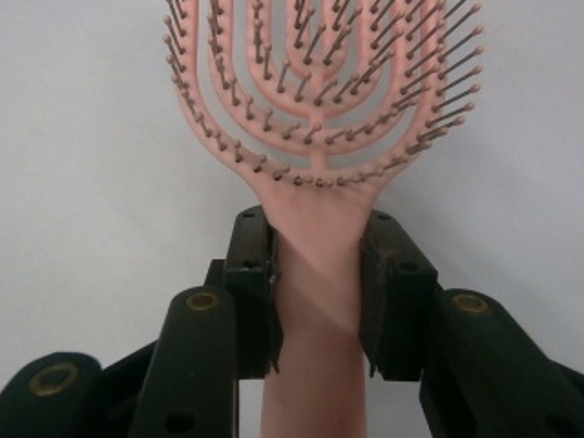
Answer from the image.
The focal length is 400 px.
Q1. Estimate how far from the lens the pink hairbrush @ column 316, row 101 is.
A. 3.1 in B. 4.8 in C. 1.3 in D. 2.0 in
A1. A

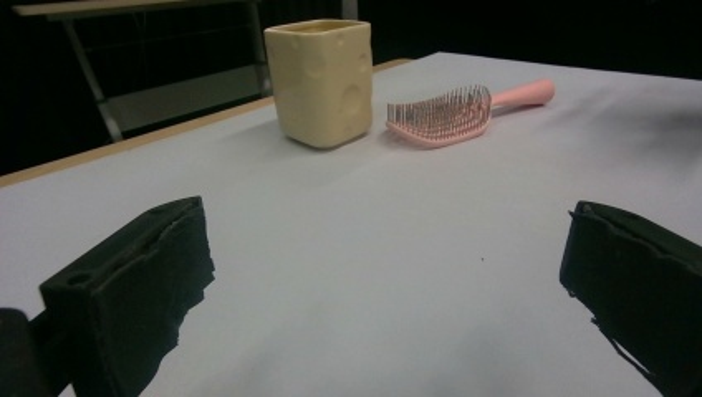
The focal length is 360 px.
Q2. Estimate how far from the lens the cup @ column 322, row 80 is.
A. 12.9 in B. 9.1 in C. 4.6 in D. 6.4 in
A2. A

